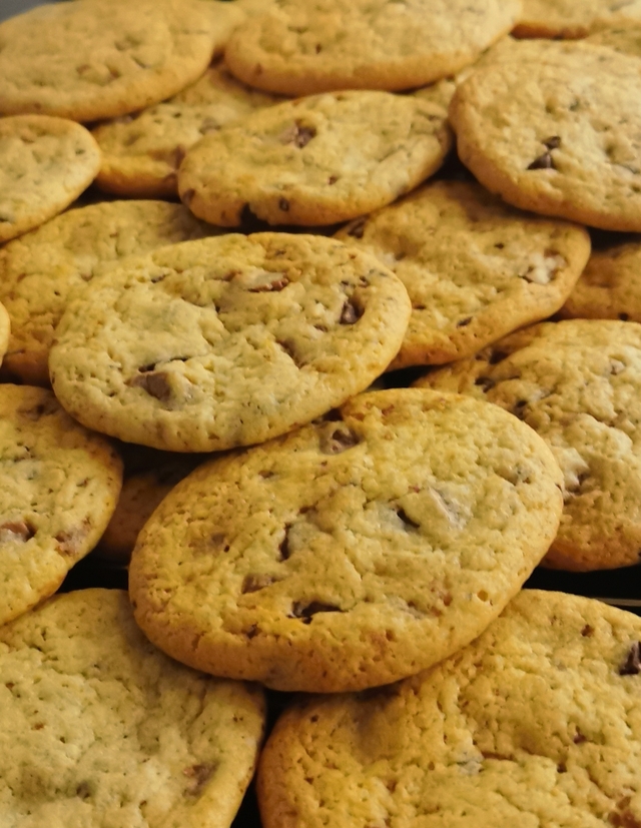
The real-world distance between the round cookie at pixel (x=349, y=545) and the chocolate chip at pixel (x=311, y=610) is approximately 1.3 cm.
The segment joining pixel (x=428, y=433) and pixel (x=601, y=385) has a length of 3.8 cm.
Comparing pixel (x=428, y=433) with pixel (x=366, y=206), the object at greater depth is pixel (x=366, y=206).
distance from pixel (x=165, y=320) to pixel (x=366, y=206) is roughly 5.1 cm
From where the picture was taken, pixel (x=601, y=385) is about 24.8 cm away.
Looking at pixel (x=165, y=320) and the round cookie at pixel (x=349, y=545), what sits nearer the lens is the round cookie at pixel (x=349, y=545).
